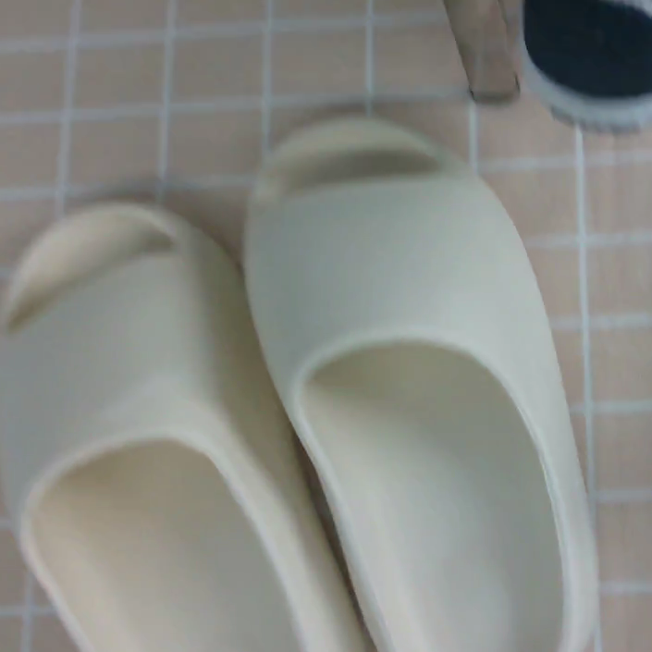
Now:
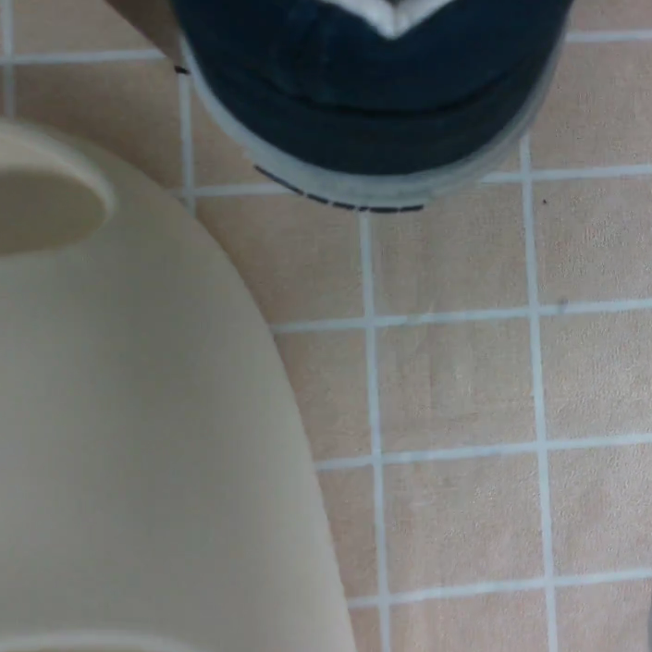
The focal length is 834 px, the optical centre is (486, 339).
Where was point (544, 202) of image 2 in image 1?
out of view
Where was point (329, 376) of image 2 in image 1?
[556, 273]
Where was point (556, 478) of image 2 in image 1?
out of view
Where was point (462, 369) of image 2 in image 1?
[643, 269]
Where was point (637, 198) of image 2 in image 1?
out of view
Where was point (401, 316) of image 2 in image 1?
[603, 236]
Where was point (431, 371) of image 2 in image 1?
[622, 270]
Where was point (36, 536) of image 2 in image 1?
[423, 299]
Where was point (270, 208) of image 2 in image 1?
[521, 171]
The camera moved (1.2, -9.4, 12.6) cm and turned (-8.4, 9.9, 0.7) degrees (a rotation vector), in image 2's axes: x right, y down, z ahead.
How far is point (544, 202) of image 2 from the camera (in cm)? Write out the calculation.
Same point in image 1: out of view, so can't triangulate
Depth: about 24.4 cm
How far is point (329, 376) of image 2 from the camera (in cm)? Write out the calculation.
Same point in image 1: (556, 273)
Lens distortion: small
With the camera's turn undone = (556, 273) rotated by (8.4, -9.9, -0.7) degrees = (410, 147)
Parallax in y = 147 - 376 = -229 px
Pixels from centre = 147 - 339 = -192 px
Depth = (focal length * move down - pixels from centre * move ahead) / parallax = (834 * (-9.4) - (-192) * 12.6) / (-229) = (-7839.6 - (-2419.2)) / (-229) = -5420.4 / (-229) = 23.7 cm
